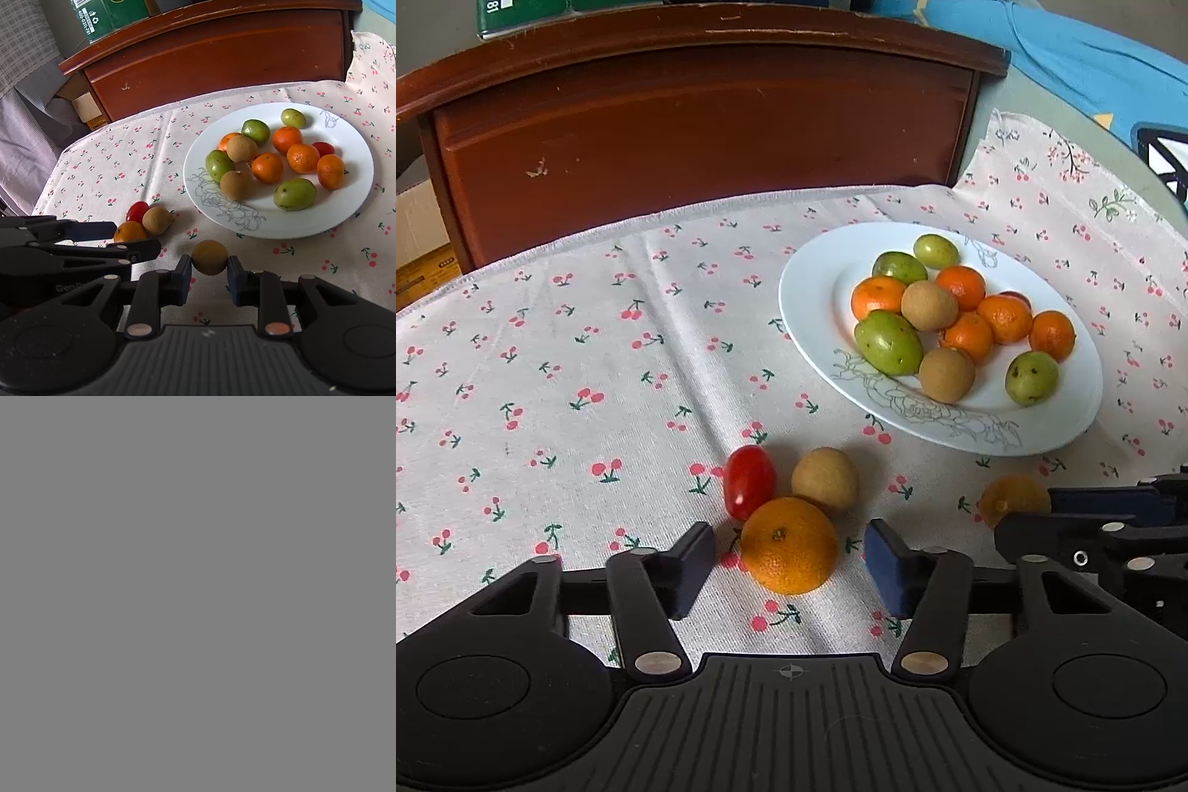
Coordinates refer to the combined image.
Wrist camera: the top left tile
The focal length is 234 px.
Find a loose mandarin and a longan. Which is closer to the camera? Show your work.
Loose mandarin: pixel (129, 231), depth ≈ 20.7 cm
Longan: pixel (210, 256), depth ≈ 13.9 cm
Compare the depths: 13.9 < 20.7
Closer to the camera: longan
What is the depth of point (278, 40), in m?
0.277
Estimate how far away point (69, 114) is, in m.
0.493
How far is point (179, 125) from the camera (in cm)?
33.9
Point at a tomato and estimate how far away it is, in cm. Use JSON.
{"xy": [136, 210], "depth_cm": 23.3}
